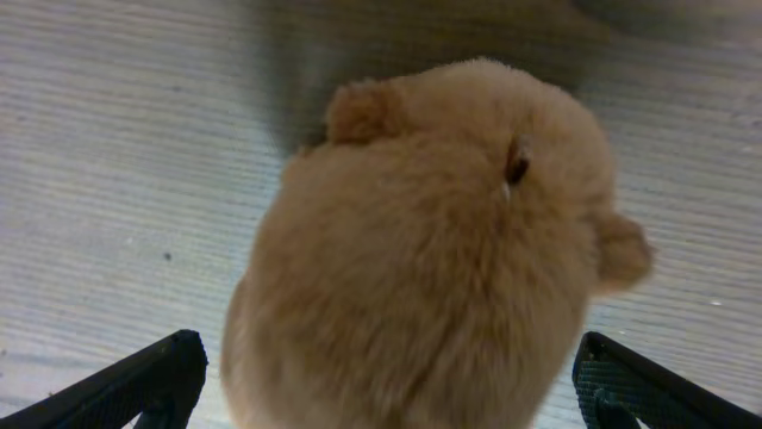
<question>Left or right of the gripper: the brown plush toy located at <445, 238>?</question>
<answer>For the brown plush toy located at <445, 238>, it's right.</answer>
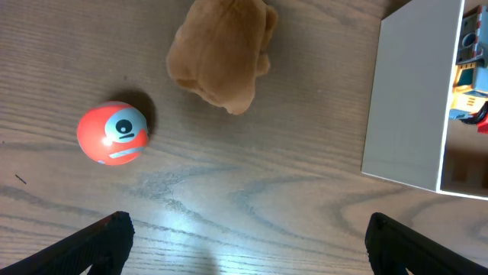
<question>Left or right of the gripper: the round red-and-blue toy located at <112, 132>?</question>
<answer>For the round red-and-blue toy located at <112, 132>, it's left.</answer>
